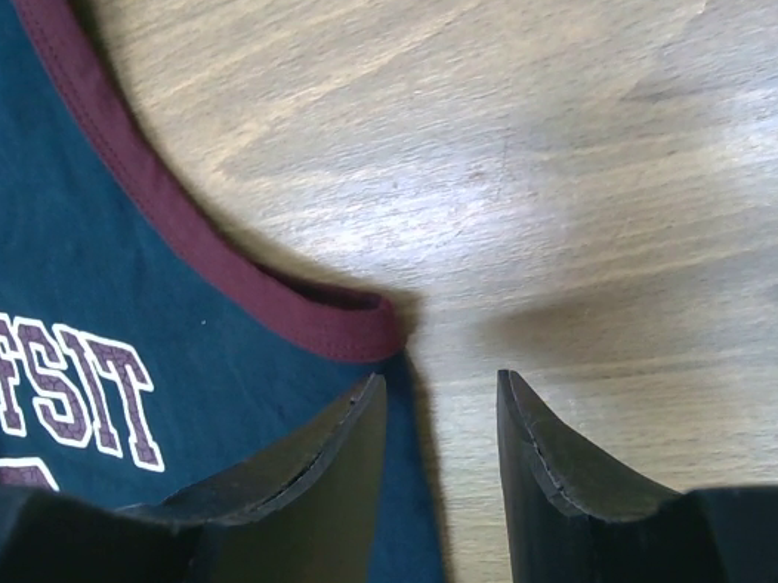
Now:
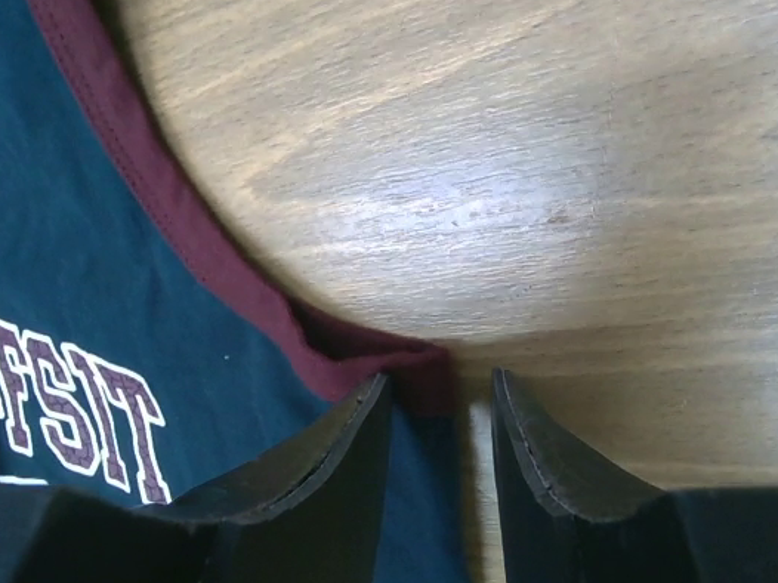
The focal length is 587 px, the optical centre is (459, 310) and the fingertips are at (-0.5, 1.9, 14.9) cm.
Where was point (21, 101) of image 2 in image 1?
[13, 107]
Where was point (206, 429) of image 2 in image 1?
[191, 389]
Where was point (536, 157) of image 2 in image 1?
[455, 127]
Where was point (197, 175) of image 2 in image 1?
[174, 163]
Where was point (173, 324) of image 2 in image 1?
[158, 296]
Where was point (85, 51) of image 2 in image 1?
[71, 61]
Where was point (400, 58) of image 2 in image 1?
[342, 54]
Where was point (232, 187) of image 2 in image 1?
[206, 171]
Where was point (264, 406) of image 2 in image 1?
[240, 362]
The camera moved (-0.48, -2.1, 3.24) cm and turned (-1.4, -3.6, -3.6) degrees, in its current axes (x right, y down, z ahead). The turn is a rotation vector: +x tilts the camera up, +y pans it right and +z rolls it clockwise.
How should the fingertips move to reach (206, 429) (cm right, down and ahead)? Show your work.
In image 1: (191, 389)
Lens distortion: small
With the camera's turn undone = (191, 389) rotated by (1.4, 3.6, 3.6) degrees = (231, 357)
Parallax in y = 357 - 429 = -72 px
Pixels from centre = 357 - 310 = 47 px
Depth = (focal length * move down - pixels from centre * move ahead) / parallax = (587 * (-2.1) - 47 * 3.24) / (-72) = (-1232.7 - 152.28) / (-72) = -1384.98 / (-72) = 19.2 cm
Right of the camera = (x - centre x) * depth / focal length = (206 - 459) * 19.2 / 587 = -8.3 cm
Down from the camera = (y - centre y) * depth / focal length = (429 - 310) * 19.2 / 587 = 3.9 cm
From the fingertips = (right, down, depth) - fingertips = (-8.3, 3.9, 19.2) - (-0.5, 1.9, 14.9) = (-7.8, 2.0, 4.3) cm
If I closed now, would that point be between the fingertips? no
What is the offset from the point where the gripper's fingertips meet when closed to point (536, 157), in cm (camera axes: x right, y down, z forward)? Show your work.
In image 1: (455, 127)
Lens distortion: small
With the camera's turn undone = (455, 127) rotated by (1.4, 3.6, 3.6) degrees = (504, 112)
Parallax in y = 112 - 157 = -45 px
Pixels from centre = 112 - 310 = -198 px
Depth = (focal length * move down - pixels from centre * move ahead) / parallax = (587 * (-2.1) - (-198) * 3.24) / (-45) = (-1232.7 - (-641.52)) / (-45) = -591.18 / (-45) = 13.1 cm
Right of the camera = (x - centre x) * depth / focal length = (536 - 459) * 13.1 / 587 = 1.7 cm
Down from the camera = (y - centre y) * depth / focal length = (157 - 310) * 13.1 / 587 = -3.4 cm
From the fingertips = (right, down, depth) - fingertips = (1.7, -3.4, 13.1) - (-0.5, 1.9, 14.9) = (2.2, -5.3, -1.8) cm
If I closed now, would that point be between the fingertips? no
